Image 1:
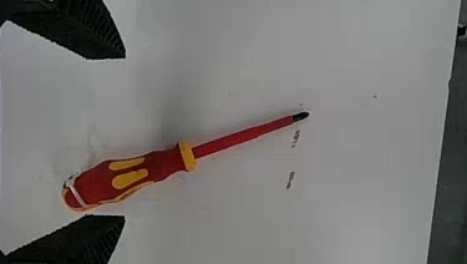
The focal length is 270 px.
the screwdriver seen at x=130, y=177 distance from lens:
196 mm.
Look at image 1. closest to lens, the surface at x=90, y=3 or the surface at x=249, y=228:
The surface at x=90, y=3.
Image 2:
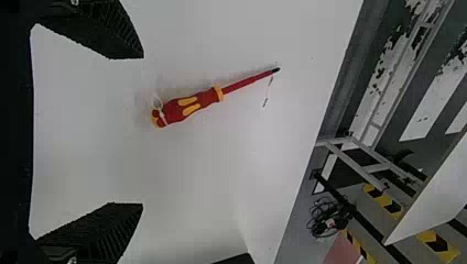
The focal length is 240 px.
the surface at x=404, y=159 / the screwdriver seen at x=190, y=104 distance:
2713 mm.
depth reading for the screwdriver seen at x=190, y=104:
315 mm.
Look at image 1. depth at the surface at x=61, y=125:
211 mm.
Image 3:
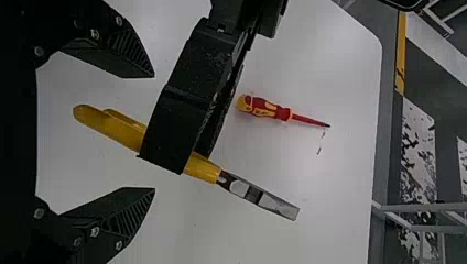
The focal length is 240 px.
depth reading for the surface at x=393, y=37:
2327 mm.
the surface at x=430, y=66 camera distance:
2451 mm.
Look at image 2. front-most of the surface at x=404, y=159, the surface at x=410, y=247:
The surface at x=410, y=247.
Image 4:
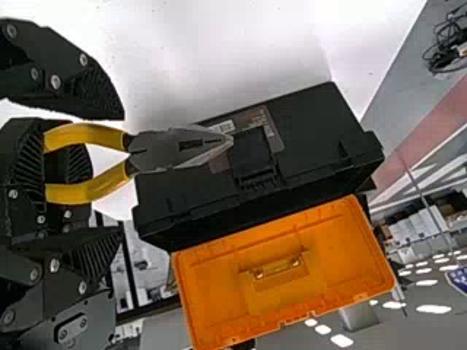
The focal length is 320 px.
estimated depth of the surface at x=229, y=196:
419 mm.
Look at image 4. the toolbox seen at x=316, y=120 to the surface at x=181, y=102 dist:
193 mm.
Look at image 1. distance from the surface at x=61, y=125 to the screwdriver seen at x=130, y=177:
75 mm.
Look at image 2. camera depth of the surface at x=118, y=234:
136 mm.
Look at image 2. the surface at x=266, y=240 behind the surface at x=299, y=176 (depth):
90 mm.
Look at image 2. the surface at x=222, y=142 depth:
402 mm.
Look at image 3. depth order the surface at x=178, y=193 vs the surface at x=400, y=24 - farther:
The surface at x=400, y=24.
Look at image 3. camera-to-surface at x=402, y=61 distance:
2251 mm.
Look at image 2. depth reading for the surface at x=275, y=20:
327 mm.
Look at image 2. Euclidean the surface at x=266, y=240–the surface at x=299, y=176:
215 mm.
